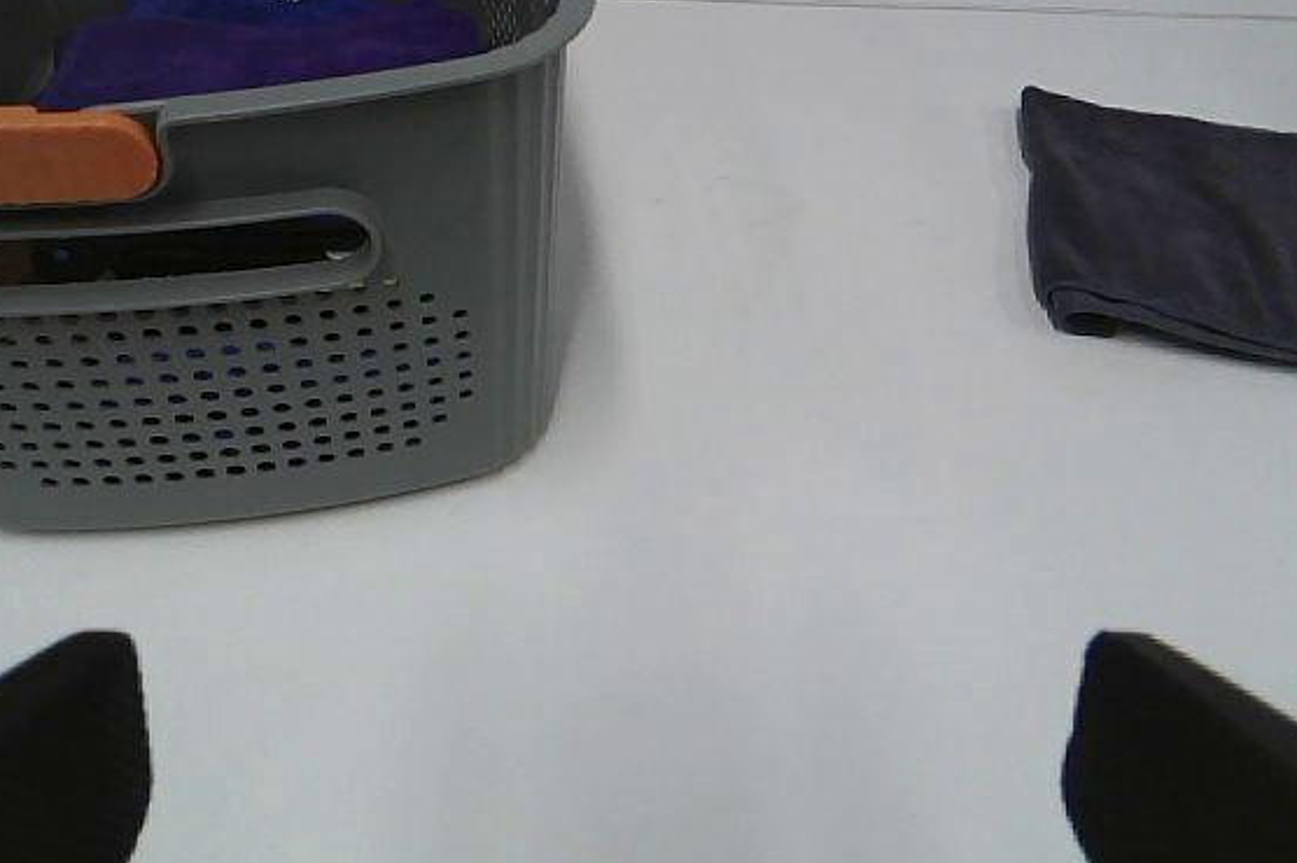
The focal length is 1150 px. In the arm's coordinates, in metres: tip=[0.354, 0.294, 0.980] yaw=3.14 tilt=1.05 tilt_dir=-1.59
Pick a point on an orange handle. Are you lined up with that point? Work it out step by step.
Orange handle: at (12, 155)
Going straight down, the gripper lands: below the image
Error right in the image: about -0.124 m
Error up in the image: about 0.146 m
Image right, in the arm's axes = (cos(yaw), sin(yaw)) = (cos(3.14), sin(3.14)) = (-1.000, 0.002)
Image up, in the arm's axes = (-sin(yaw), cos(yaw)) = (-0.002, -1.000)
Move = error right * image right + error up * image up = -0.124 * (-1.000, 0.002) + 0.146 * (-0.002, -1.000) = (0.124, -0.146) m
Goal = tip + move = (0.354, 0.294) + (0.124, -0.146) = (0.478, 0.148) m
Length of the move = sqrt(0.124^2 + (-0.146)^2) = 0.192 m
Lined up (within 0.02 m)? 0.192 >= 0.02, so no
